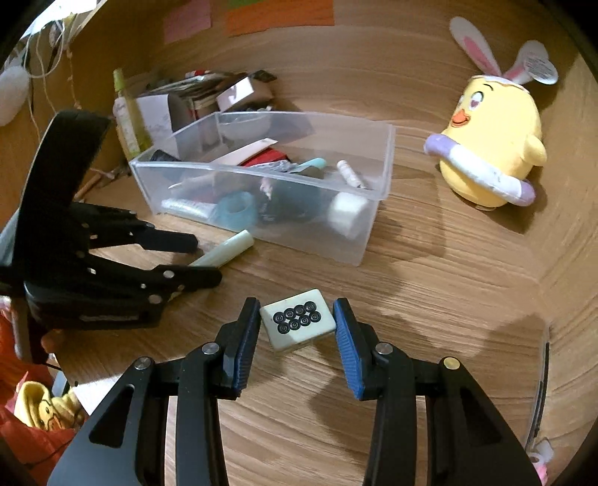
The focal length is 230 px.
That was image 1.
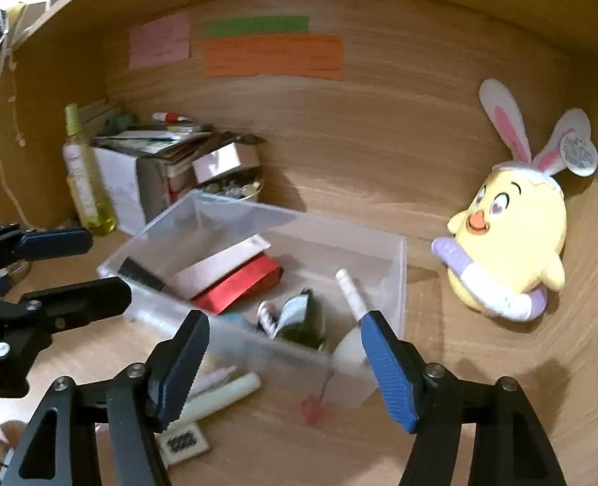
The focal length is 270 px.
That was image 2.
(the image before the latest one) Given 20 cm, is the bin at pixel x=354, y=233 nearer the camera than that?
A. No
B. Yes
B. Yes
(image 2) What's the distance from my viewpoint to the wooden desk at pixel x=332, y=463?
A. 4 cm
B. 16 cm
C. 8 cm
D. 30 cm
B. 16 cm
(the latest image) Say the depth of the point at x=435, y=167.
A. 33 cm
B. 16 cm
A. 33 cm
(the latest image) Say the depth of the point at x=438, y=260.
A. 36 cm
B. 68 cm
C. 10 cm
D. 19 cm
A. 36 cm
